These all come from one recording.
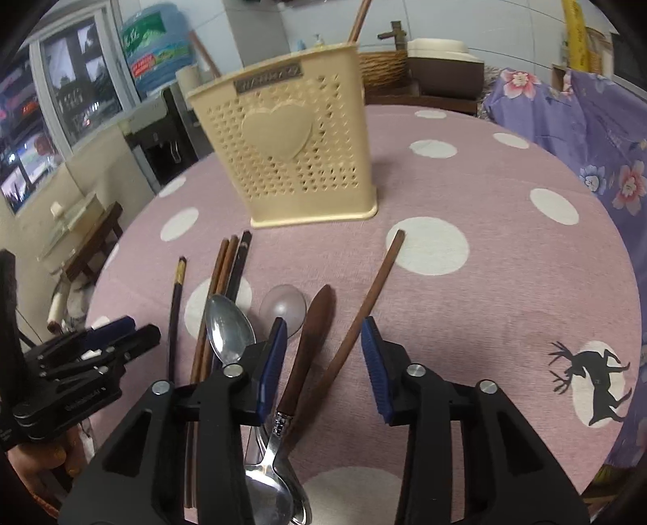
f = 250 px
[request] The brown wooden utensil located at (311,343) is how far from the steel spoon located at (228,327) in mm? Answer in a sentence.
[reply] I'd say 54 millimetres.
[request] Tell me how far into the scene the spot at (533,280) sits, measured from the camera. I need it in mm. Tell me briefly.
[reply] Approximately 143 millimetres.
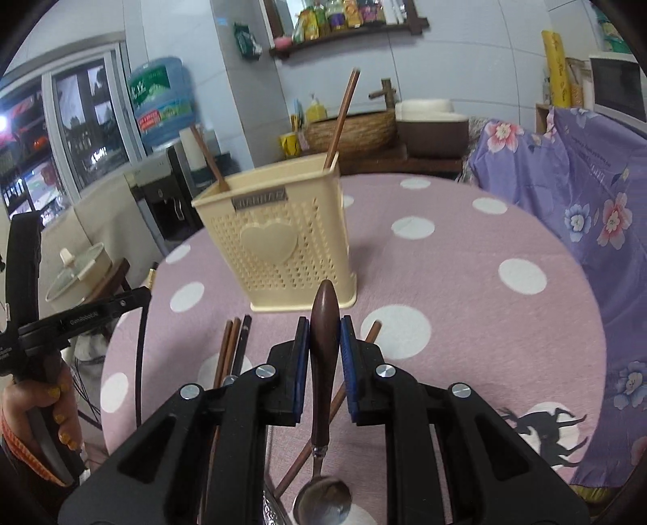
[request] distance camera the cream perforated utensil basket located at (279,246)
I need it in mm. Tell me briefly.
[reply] Around 232 millimetres.
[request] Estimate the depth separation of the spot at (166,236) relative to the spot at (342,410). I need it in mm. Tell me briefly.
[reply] 842 millimetres.
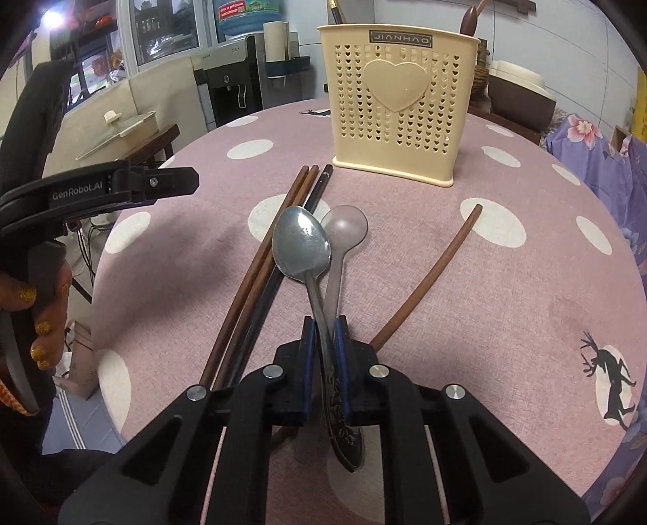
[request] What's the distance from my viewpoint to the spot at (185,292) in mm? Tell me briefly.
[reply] Around 155 millimetres.
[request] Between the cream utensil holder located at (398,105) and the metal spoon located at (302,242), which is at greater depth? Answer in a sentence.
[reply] The more distant is the cream utensil holder.
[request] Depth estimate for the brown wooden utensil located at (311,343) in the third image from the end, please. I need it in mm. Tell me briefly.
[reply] Approximately 147 millimetres.
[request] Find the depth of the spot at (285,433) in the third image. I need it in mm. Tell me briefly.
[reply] 94 millimetres from the camera.
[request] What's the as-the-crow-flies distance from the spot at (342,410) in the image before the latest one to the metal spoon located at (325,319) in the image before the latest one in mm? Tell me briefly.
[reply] Close to 118 millimetres.
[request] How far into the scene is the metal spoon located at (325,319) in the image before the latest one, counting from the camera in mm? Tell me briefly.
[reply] 115 millimetres.
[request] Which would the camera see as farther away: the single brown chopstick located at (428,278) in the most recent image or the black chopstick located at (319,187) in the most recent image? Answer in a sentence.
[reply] The more distant is the black chopstick.
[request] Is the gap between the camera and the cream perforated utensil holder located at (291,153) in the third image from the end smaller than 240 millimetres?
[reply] Yes.
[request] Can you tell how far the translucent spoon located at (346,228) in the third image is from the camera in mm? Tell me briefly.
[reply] Approximately 169 millimetres.
